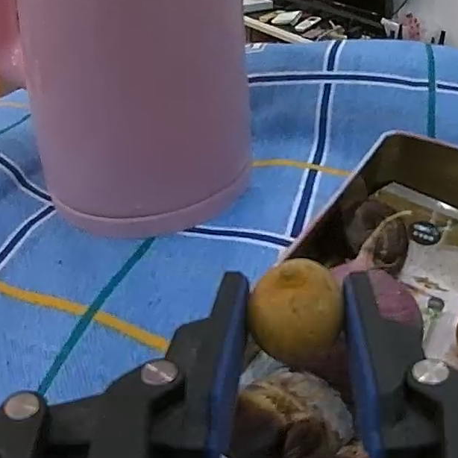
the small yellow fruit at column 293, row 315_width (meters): 0.025
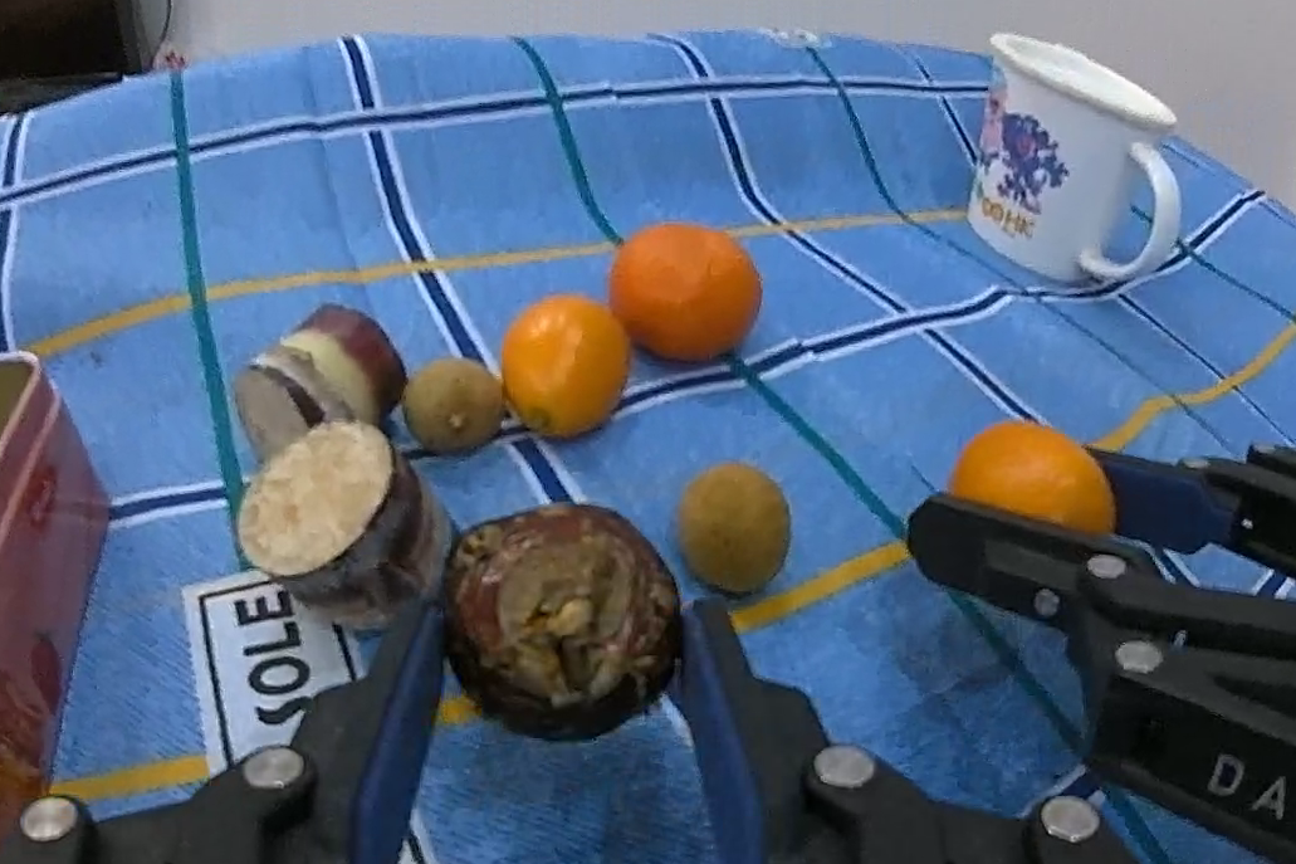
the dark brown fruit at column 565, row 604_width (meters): 0.036
